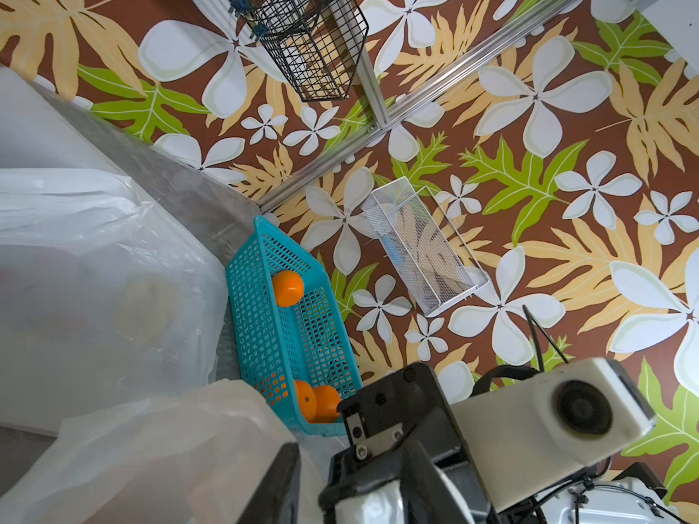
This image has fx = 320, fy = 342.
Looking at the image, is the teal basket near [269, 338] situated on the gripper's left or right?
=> left
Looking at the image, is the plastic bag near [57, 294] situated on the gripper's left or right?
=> left
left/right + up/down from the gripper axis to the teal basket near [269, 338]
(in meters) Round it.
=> left 0.11 m; down 0.20 m
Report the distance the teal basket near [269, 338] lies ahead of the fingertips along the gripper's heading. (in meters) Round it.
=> 0.32 m
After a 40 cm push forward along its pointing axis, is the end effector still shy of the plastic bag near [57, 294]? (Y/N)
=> N
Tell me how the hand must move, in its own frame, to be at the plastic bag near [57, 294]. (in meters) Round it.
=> left 0.28 m; down 0.07 m; forward 0.21 m
